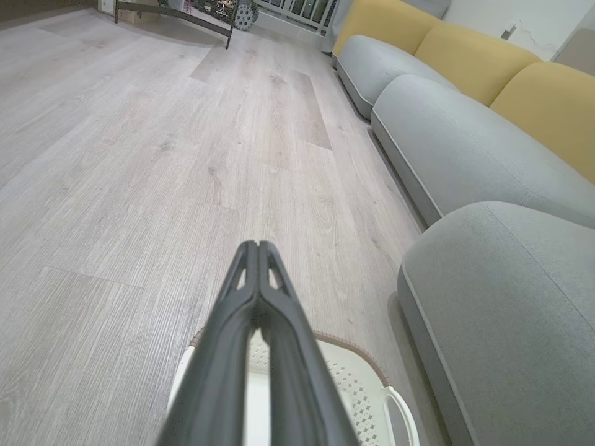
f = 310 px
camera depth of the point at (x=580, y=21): 1.66 m
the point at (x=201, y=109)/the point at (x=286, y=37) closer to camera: the point at (x=201, y=109)
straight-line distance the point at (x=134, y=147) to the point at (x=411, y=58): 1.94 m
